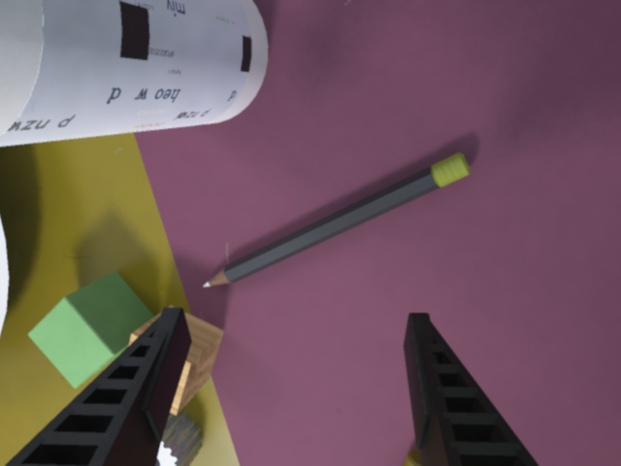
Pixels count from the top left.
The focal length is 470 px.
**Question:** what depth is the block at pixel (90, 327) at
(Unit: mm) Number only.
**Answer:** 199

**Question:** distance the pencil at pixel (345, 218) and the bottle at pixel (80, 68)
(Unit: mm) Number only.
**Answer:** 105

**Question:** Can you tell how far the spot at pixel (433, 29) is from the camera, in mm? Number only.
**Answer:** 158

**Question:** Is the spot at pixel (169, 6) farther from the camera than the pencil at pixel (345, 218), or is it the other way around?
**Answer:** pencil at pixel (345, 218)

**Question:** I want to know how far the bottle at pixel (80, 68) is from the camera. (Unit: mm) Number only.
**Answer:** 95

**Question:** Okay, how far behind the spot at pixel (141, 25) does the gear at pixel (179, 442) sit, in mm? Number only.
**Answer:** 120

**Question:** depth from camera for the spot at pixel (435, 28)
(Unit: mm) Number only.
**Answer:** 158

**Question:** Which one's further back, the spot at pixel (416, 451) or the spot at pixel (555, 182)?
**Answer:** spot at pixel (416, 451)

